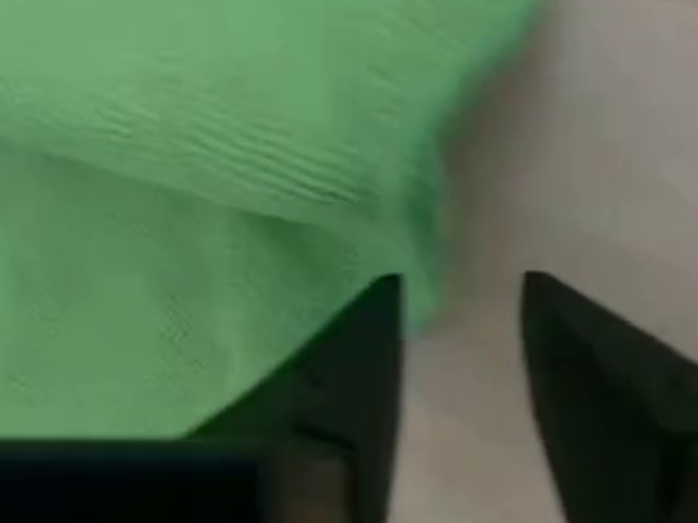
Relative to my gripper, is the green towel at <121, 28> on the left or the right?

Left

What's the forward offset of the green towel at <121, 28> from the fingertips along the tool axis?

2.6in

